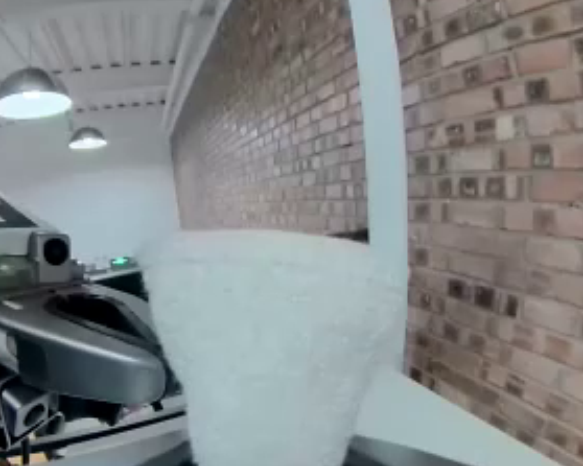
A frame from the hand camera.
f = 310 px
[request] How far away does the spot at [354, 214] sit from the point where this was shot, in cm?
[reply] The spot at [354, 214] sits about 101.0 centimetres away.
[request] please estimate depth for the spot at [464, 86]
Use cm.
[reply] Around 61.5 centimetres.
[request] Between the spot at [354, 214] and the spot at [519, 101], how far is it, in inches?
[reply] About 22.7 inches apart.
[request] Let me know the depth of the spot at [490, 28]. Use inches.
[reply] About 21.1 inches.
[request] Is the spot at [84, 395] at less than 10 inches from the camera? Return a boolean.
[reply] true
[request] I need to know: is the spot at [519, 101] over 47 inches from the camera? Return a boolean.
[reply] false
